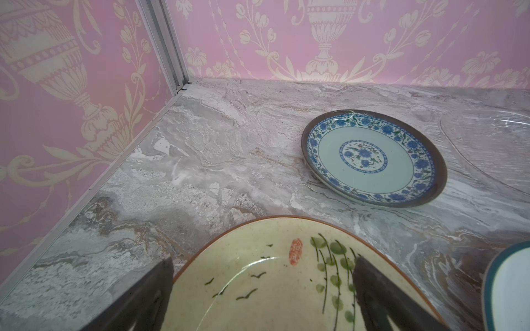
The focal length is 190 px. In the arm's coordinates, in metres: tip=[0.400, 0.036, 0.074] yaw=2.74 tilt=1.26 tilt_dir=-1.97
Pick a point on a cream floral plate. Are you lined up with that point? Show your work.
Cream floral plate: at (269, 277)
Going straight down, the gripper lands at: (264, 295)
Offset right in the image ≈ 0.004 m
Offset up in the image ≈ 0.010 m
Image right, in the arm's axes = (cos(yaw), sin(yaw)) = (cos(2.74), sin(2.74)) = (-0.920, 0.391)
Image up, in the arm's axes = (-sin(yaw), cos(yaw)) = (-0.391, -0.920)
Move = offset right × image right + offset up × image up = 0.004 × (-0.920, 0.391) + 0.010 × (-0.391, -0.920) = (-0.008, -0.008) m
Goal = tip + move = (0.400, 0.036) + (-0.008, -0.008) = (0.392, 0.028) m
Distance to move = √((-0.008)² + (-0.008)²) = 0.011 m
Lined up (within 0.02 m)? 0.011 < 0.02, so yes
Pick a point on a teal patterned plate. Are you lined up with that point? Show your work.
Teal patterned plate: at (368, 155)
Going straight down, the gripper lands at: (264, 295)
Offset right in the image ≈ 0.130 m
Offset up in the image ≈ 0.136 m
Image right, in the arm's axes = (cos(yaw), sin(yaw)) = (cos(2.74), sin(2.74)) = (-0.920, 0.391)
Image up, in the arm's axes = (-sin(yaw), cos(yaw)) = (-0.391, -0.920)
Move = offset right × image right + offset up × image up = 0.130 × (-0.920, 0.391) + 0.136 × (-0.391, -0.920) = (-0.173, -0.074) m
Goal = tip + move = (0.400, 0.036) + (-0.173, -0.074) = (0.227, -0.038) m
Distance to move = √((-0.173)² + (-0.074)²) = 0.188 m
Lined up (within 0.02 m)? 0.188 ≥ 0.02, so no
